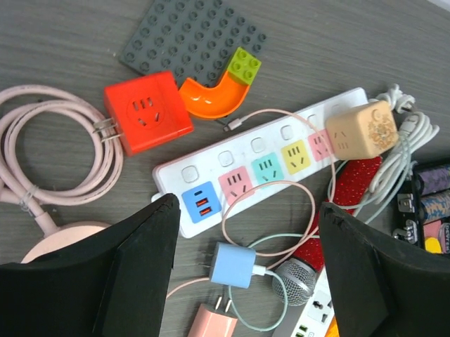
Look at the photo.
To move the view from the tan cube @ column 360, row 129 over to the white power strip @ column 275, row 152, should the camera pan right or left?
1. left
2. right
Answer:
1. left
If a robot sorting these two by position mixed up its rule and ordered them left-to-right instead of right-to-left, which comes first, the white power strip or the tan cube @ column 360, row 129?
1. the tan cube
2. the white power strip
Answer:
2. the white power strip
